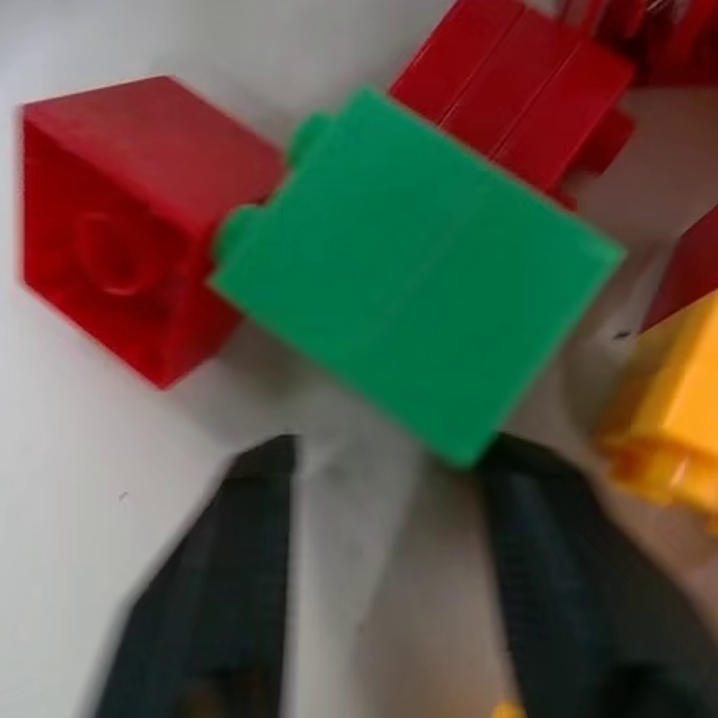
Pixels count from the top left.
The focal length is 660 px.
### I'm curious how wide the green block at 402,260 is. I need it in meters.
Around 0.037 m.

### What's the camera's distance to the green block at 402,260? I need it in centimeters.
Around 7.7 cm.

